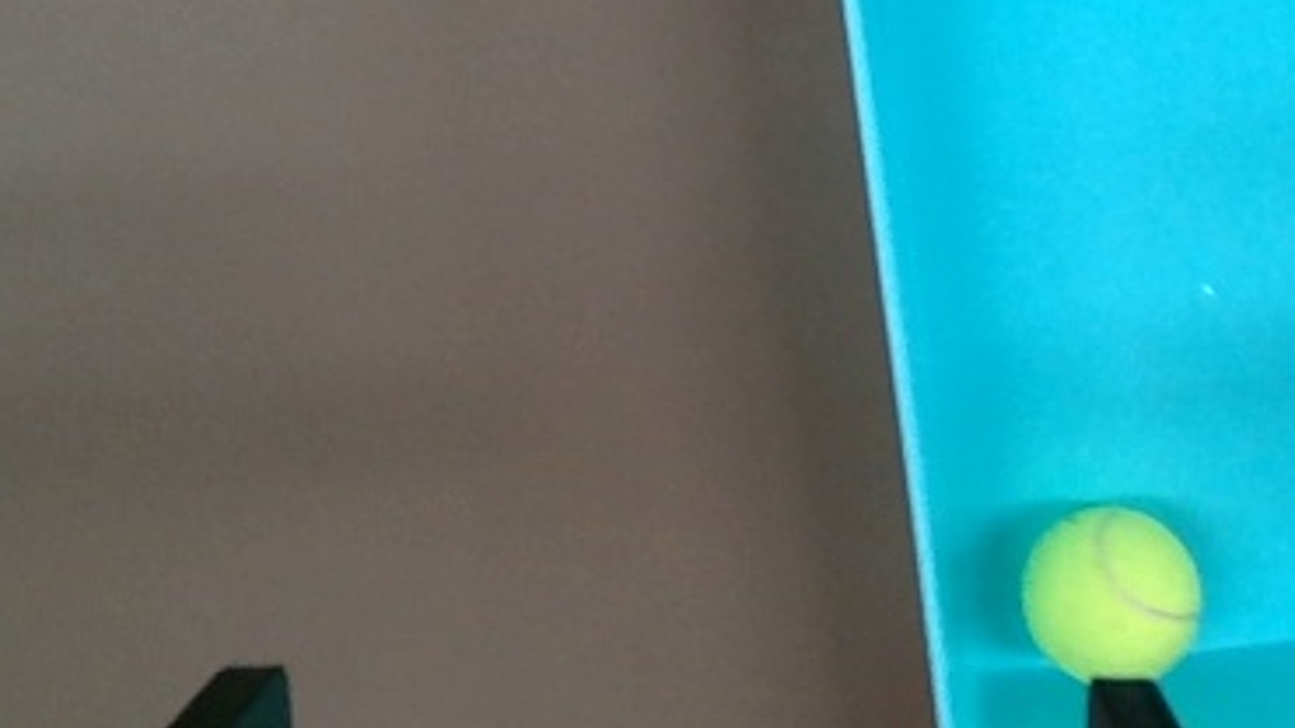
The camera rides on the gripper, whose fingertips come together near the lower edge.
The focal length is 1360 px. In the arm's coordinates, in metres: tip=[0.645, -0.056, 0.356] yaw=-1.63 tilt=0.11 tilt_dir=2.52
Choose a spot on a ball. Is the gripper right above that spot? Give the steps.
Ball: pixel (1118, 596)
Going straight down, the gripper lands at: (804, 178)
Offset right in the picture ≈ 0.114 m
Offset up in the picture ≈ -0.147 m
Picture right, in the arm's axes = (cos(yaw), sin(yaw)) = (cos(-1.63), sin(-1.63)) = (-0.059, -0.998)
Picture up, in the arm's axes = (-sin(yaw), cos(yaw)) = (0.998, -0.059)
Move = offset right * picture right + offset up * picture up = 0.114 * (-0.059, -0.998) + (-0.147) * (0.998, -0.059) = (-0.153, -0.105) m
Goal = tip + move = (0.645, -0.056) + (-0.153, -0.105) = (0.492, -0.161) m
Distance to move = sqrt((-0.153)^2 + (-0.105)^2) = 0.186 m
Lined up (within 0.02 m)? 0.186 >= 0.02, so no
